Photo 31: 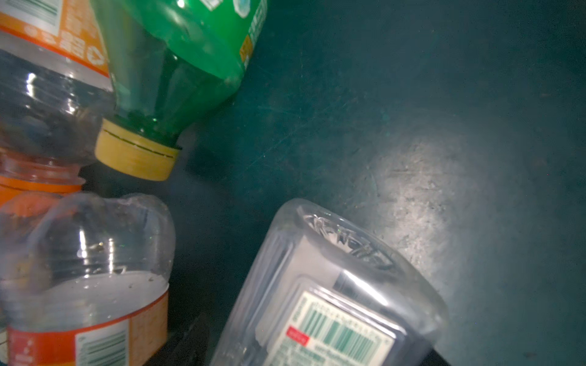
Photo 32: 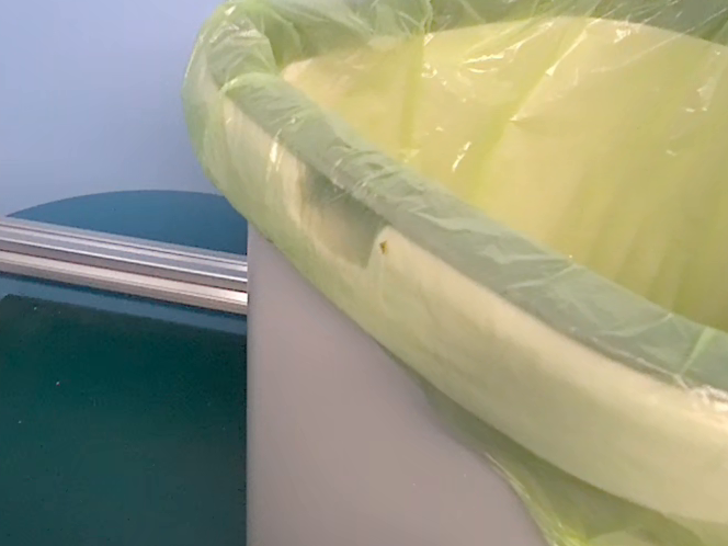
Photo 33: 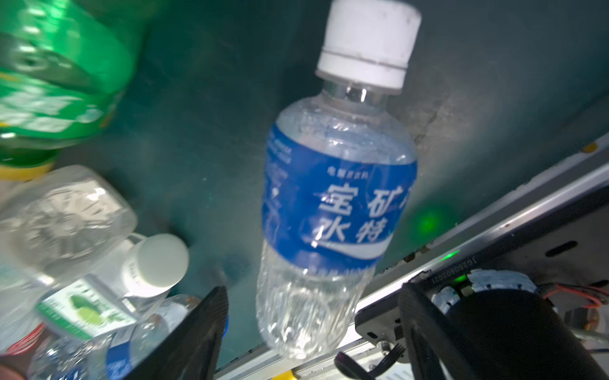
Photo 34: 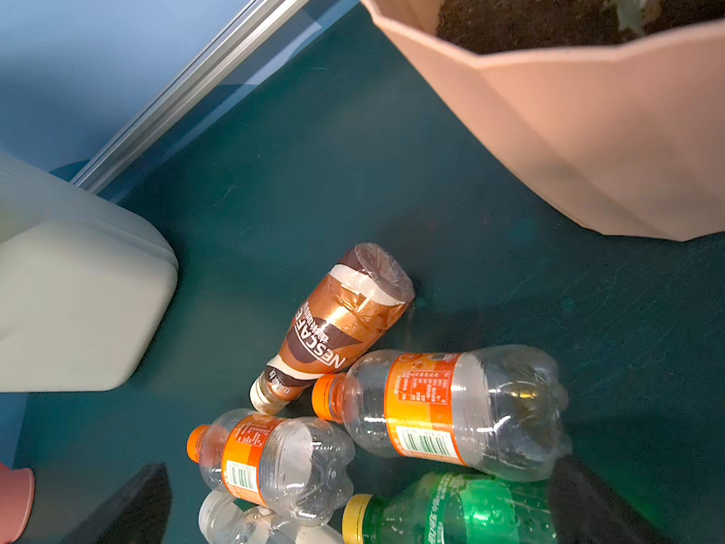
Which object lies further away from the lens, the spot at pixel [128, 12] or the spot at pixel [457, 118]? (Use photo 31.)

the spot at pixel [457, 118]

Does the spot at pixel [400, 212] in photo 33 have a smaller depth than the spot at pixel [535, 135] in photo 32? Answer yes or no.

yes

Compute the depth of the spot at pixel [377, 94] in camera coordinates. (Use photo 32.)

31.9 cm

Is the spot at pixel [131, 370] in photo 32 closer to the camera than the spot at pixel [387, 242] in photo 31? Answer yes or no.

no

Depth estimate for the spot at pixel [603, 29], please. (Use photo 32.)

36.1 cm

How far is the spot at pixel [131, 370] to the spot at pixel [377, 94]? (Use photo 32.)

31.0 cm

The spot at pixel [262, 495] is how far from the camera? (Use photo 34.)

26.1 cm

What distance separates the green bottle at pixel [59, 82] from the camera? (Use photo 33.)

9.1 cm

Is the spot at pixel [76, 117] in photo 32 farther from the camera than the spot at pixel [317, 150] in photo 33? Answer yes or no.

yes

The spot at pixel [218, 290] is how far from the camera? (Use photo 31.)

12.8 cm

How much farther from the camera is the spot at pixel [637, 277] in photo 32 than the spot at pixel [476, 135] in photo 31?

27.5 cm

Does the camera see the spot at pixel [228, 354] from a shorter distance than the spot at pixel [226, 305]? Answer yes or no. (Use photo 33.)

no

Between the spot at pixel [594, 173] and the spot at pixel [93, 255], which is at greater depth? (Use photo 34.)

the spot at pixel [93, 255]

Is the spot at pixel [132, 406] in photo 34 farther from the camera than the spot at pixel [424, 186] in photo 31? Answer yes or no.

yes

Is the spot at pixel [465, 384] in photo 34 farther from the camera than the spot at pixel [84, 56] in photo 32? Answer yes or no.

no

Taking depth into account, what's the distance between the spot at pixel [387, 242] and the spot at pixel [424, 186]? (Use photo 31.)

3.5 cm

